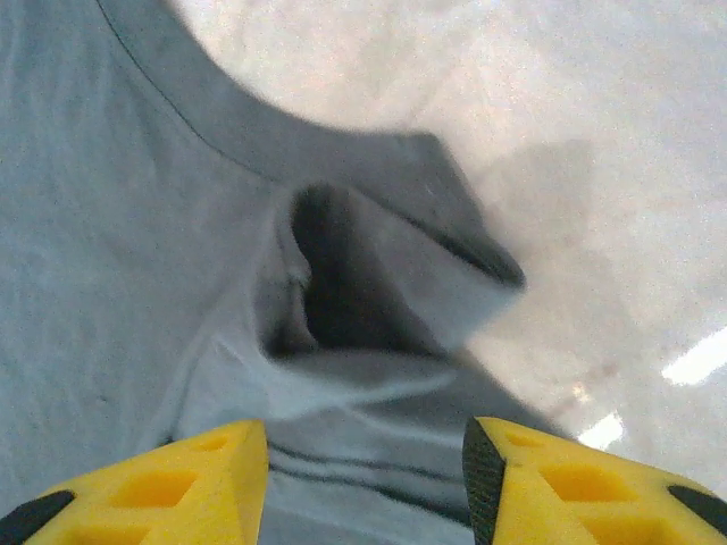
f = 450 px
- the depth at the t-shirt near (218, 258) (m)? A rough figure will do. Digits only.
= 0.19
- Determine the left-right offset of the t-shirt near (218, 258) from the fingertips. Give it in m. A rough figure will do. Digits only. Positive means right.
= -0.06
